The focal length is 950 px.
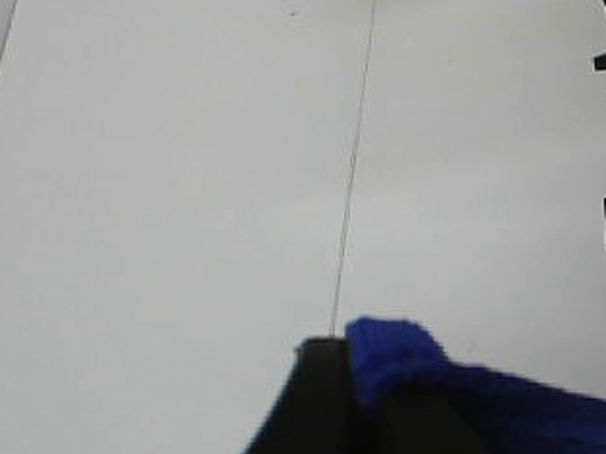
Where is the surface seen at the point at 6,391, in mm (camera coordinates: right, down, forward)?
(-302, 167, 1011)

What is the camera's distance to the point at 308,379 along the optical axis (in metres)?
0.104

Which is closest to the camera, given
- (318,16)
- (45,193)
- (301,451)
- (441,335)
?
(301,451)

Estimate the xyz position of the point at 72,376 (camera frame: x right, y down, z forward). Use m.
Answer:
(-0.222, 0.142, 0.947)

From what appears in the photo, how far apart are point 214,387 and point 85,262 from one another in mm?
242

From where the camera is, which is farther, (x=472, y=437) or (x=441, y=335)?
(x=441, y=335)

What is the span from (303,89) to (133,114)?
0.235 m

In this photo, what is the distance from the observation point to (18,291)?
1.047 metres

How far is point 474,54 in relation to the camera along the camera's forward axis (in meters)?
0.728

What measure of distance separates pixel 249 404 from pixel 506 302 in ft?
0.801

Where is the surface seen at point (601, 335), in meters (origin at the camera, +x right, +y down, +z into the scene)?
(0.191, 0.069, 0.606)

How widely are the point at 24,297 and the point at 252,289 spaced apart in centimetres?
33.4

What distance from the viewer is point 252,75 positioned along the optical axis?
2.929 feet

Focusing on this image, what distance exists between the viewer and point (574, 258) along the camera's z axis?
63.1 cm

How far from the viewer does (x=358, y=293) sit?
0.743 metres

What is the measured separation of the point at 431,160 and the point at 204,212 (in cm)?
25.0

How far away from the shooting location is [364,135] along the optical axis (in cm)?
78.1

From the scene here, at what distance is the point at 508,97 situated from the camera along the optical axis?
0.698 m

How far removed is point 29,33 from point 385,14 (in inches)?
21.98

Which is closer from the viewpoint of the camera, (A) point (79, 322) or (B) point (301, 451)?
(B) point (301, 451)

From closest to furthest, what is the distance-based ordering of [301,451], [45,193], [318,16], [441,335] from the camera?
[301,451], [441,335], [318,16], [45,193]

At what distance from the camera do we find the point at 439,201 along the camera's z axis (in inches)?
28.16

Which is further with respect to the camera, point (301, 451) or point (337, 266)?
point (337, 266)
